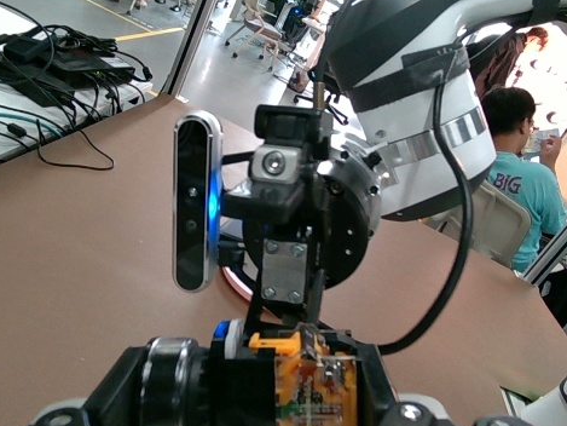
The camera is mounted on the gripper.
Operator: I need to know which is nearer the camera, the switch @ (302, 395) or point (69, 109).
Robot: The switch @ (302, 395)
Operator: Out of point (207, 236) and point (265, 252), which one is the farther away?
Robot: Point (265, 252)
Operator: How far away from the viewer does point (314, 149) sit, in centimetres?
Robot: Approximately 32.1 centimetres
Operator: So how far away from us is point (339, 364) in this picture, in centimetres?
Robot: Approximately 13.9 centimetres
